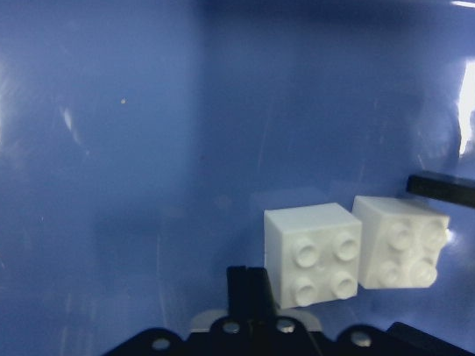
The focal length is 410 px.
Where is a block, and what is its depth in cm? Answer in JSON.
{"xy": [312, 241], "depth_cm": 15.1}
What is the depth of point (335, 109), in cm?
16.1
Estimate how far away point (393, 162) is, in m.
0.174
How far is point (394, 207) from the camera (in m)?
0.166
